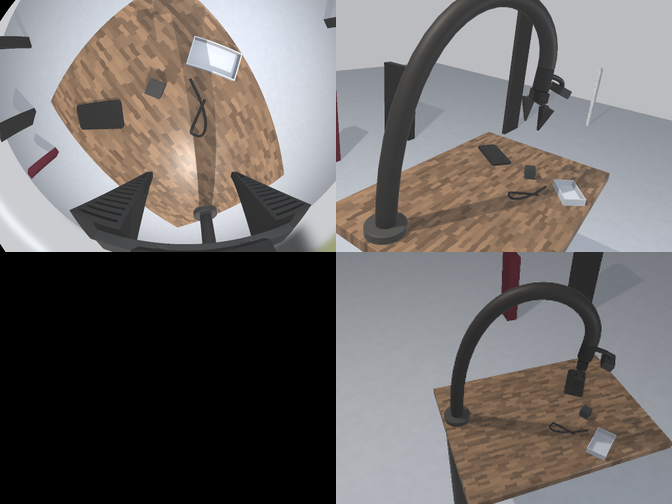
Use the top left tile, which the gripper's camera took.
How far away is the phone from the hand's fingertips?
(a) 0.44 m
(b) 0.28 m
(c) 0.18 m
b

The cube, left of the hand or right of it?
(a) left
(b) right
a

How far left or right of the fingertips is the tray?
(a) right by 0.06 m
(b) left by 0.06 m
a

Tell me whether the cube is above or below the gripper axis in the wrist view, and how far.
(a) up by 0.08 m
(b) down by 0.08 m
a

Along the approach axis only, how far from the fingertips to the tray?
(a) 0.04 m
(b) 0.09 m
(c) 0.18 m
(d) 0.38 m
c

